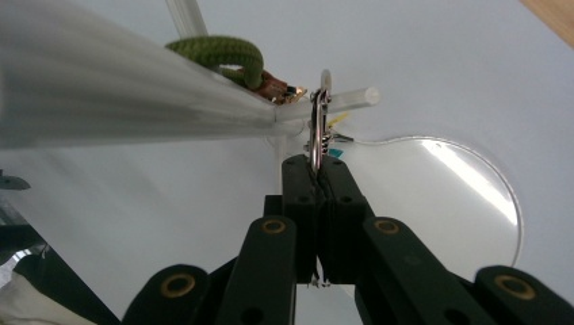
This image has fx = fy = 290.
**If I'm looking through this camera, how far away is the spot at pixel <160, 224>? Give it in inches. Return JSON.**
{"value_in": 12.3}

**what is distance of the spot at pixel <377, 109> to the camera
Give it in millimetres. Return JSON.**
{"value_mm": 259}

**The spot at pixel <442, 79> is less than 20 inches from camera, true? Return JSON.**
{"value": true}

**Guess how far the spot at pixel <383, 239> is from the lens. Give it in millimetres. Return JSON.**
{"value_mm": 68}

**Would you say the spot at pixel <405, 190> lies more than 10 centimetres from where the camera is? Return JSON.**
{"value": true}

